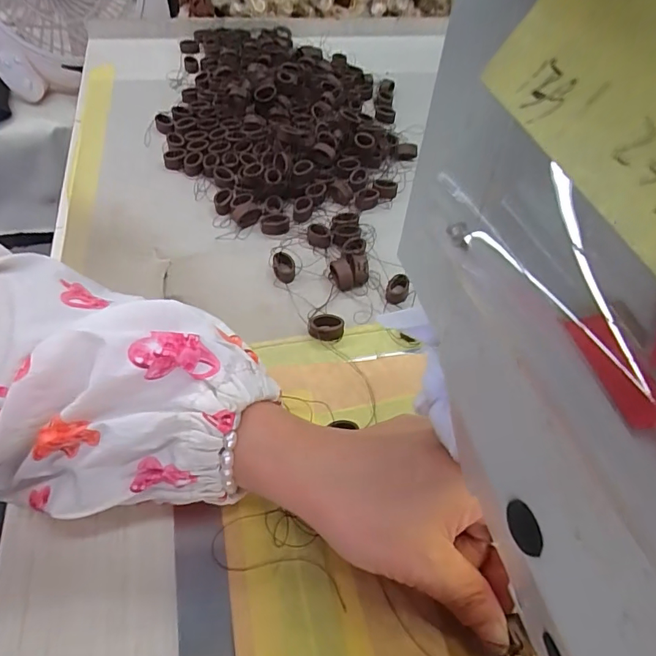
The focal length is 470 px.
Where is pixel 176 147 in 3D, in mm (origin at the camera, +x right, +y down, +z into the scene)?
(-131, -157, 407)

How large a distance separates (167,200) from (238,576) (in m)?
0.282

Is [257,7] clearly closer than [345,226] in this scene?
No

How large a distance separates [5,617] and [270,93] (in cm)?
42.6

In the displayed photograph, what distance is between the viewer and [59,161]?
595 mm

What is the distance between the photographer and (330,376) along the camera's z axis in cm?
27.8

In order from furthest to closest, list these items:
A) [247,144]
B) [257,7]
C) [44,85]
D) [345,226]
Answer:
[257,7] → [44,85] → [247,144] → [345,226]

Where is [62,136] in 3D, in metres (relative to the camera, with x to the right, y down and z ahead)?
(-0.330, -0.239, 0.584)

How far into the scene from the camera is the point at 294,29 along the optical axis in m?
0.571

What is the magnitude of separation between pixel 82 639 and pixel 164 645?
3.5 centimetres

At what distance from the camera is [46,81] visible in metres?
0.604

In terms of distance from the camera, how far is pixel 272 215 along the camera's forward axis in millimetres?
357

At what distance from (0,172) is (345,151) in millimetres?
468

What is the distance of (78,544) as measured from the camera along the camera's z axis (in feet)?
0.714

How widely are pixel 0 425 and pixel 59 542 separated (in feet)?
0.236

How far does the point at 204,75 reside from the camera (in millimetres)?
504

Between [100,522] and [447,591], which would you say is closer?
[447,591]

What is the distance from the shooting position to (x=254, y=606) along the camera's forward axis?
20.1 centimetres

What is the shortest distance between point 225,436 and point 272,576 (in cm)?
7.4

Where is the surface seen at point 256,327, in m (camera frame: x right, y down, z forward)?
(-0.045, -0.001, 0.296)

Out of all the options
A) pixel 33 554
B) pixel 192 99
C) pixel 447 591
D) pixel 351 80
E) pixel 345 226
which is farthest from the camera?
pixel 351 80

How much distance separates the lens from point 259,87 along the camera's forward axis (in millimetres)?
442

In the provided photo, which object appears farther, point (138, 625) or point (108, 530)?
point (108, 530)
